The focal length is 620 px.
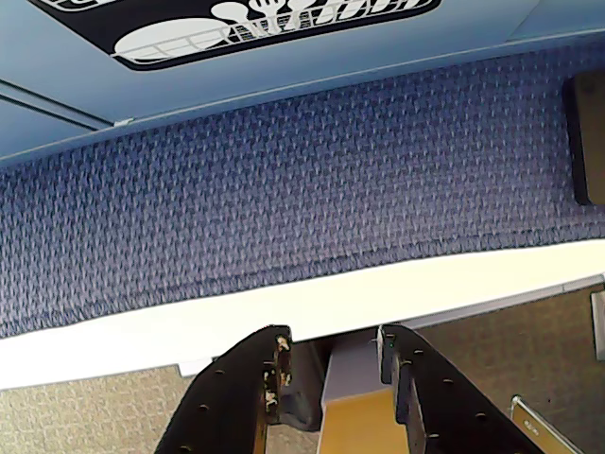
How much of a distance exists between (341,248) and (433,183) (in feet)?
0.15

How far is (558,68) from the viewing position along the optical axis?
0.823 ft

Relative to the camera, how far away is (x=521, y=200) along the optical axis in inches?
10.20

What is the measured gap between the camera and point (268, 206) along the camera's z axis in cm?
26.2

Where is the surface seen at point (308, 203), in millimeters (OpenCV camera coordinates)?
(-7, -8, 262)

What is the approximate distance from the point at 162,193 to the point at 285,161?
55mm

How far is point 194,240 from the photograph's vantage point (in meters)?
0.27

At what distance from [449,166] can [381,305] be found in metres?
0.08

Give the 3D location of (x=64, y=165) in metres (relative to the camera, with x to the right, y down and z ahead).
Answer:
(-0.113, -0.026, 0.263)

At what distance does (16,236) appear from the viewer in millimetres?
268

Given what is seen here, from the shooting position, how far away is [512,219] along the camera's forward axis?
260 millimetres

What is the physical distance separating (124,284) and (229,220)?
0.181 ft

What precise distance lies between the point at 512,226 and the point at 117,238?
0.17 metres

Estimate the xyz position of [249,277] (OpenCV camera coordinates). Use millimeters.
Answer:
(-33, 23, 267)

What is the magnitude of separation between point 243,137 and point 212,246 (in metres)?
0.05

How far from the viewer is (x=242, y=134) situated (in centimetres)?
25.9

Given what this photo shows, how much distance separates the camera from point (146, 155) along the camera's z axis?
26.1 centimetres

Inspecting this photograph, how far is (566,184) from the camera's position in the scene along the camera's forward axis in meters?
0.26
